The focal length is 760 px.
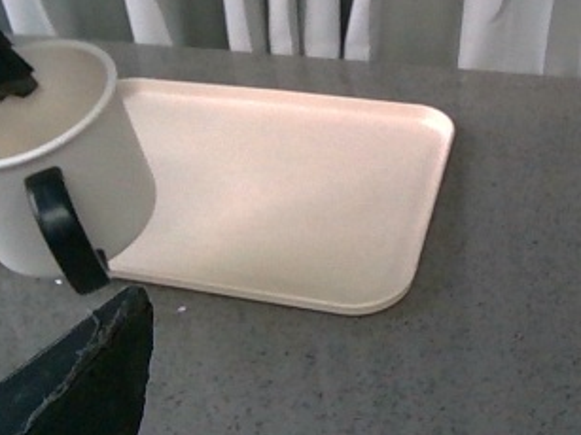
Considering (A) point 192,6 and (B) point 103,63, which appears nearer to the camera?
(B) point 103,63

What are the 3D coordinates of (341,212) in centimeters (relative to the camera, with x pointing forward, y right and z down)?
(50.9, 3.5, -0.4)

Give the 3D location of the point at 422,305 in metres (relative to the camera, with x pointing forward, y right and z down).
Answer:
(0.433, 0.076, 0.050)

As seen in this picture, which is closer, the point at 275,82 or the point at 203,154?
the point at 203,154

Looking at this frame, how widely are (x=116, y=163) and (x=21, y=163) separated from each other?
0.05m

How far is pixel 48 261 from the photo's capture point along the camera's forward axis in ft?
1.27

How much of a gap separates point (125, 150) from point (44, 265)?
0.07 m

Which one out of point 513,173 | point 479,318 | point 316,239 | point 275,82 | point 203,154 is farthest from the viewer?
point 275,82

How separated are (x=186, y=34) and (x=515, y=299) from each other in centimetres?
46.3

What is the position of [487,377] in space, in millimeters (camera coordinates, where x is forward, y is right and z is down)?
(388, 102, 83)

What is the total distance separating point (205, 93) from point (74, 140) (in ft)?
1.01

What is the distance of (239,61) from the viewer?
71.0cm

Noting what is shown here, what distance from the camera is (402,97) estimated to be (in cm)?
62.8

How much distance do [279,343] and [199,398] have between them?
0.05 metres

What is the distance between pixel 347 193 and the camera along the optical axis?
52.4cm

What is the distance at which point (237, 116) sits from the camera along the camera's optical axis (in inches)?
24.50

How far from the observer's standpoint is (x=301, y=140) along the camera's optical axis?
0.58 meters

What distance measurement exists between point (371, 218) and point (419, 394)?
0.478 feet

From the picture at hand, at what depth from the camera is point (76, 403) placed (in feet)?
0.28

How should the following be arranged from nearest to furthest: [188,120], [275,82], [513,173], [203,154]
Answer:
[513,173] < [203,154] < [188,120] < [275,82]

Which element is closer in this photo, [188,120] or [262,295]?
[262,295]

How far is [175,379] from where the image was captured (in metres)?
0.41

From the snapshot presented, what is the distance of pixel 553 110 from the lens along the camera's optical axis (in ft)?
1.94
